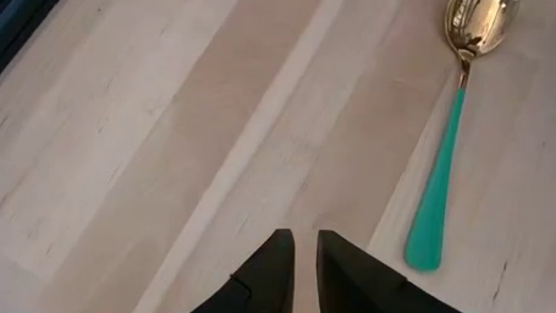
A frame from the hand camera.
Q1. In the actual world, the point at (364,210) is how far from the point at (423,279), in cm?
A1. 4.9

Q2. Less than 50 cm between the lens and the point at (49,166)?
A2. Yes.

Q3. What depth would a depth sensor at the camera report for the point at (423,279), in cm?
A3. 22.0

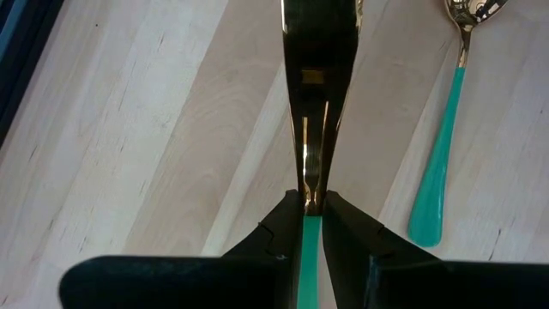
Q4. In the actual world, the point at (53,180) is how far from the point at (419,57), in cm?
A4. 24.9

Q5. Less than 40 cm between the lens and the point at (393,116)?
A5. Yes.

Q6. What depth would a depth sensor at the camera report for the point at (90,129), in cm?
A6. 17.9

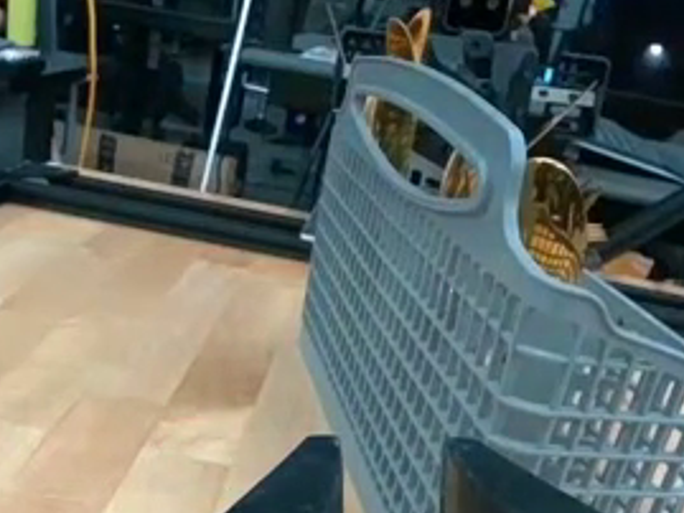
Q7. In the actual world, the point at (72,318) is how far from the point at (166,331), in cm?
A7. 6.3

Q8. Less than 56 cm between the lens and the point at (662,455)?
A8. Yes.

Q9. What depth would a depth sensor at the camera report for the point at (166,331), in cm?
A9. 55.5

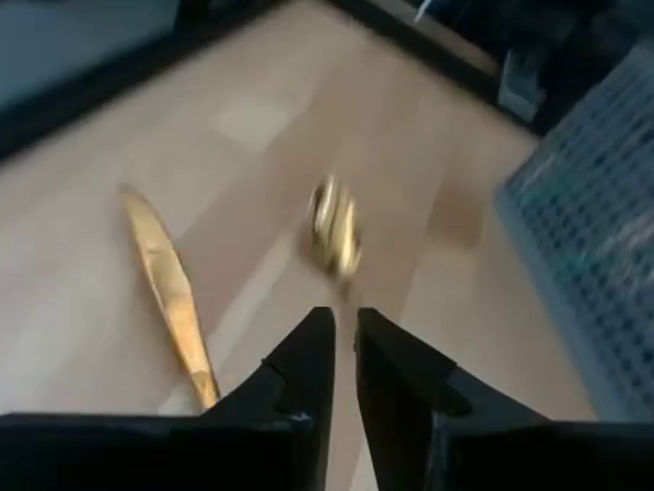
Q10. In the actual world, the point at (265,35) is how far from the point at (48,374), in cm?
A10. 38.8

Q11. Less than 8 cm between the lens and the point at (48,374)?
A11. No.

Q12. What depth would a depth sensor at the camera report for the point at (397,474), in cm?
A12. 7.0

